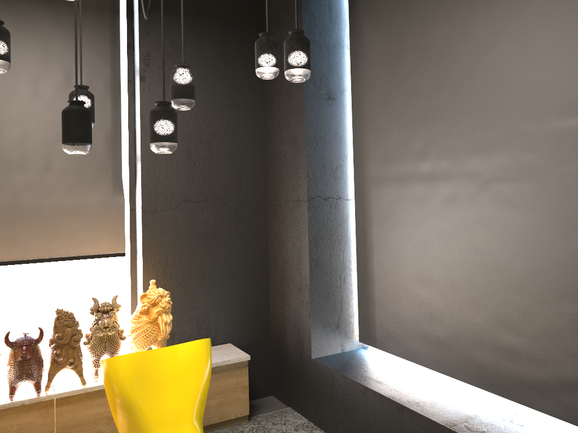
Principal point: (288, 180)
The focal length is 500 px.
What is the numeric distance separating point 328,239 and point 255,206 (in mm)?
799

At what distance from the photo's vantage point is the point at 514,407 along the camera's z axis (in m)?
2.87

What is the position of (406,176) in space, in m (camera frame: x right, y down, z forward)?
(0.83, -0.03, 3.52)

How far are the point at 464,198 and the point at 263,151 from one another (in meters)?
1.94

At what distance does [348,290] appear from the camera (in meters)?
4.02

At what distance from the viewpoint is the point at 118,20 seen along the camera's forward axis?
163 inches

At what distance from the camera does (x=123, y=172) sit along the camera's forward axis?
14.1ft

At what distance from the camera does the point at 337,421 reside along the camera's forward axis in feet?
11.6

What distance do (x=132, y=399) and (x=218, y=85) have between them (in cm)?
255

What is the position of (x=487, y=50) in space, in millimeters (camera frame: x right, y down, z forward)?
(1160, -760, 2919)

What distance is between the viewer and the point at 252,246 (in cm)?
437

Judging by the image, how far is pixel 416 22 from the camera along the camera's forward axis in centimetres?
342

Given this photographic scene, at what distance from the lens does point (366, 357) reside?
150 inches

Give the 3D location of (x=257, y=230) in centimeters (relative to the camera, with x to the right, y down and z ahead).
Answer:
(-28, 44, 440)

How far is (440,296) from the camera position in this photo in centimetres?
325

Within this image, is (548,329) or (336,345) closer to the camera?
(548,329)

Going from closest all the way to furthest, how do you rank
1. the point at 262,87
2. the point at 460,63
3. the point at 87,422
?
the point at 460,63, the point at 87,422, the point at 262,87

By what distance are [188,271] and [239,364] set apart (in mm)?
838

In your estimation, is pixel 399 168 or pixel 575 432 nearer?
pixel 575 432

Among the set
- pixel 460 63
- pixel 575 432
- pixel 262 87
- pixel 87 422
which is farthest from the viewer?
pixel 262 87

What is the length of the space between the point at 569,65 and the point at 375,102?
151 cm

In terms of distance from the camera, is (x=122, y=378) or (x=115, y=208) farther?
(x=115, y=208)

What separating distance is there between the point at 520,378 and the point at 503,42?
1.87m
